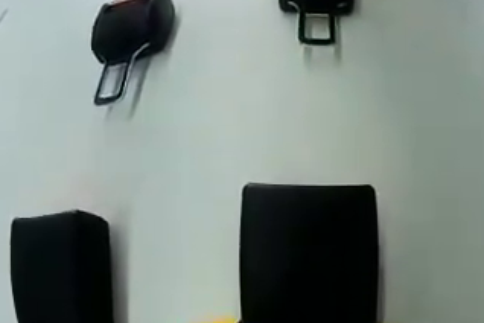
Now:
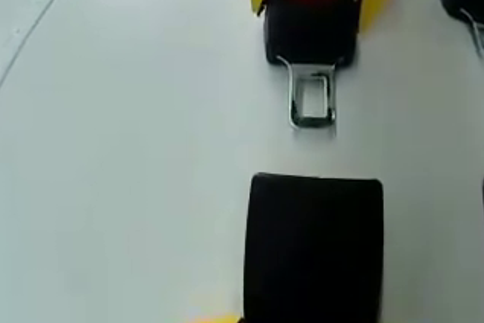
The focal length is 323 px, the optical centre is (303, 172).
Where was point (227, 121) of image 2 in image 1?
[49, 154]
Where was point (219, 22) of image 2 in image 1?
[67, 61]
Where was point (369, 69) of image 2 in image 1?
[164, 88]
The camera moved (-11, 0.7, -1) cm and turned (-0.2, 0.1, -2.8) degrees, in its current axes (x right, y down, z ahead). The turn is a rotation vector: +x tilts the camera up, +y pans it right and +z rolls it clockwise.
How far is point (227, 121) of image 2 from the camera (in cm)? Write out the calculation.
In image 1: (49, 154)
Lens distortion: too large to triangulate
Depth by eye ≈ 15.5 cm
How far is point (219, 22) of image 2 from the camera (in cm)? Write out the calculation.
In image 1: (67, 61)
Lens distortion: too large to triangulate
Depth by eye ≈ 18.2 cm
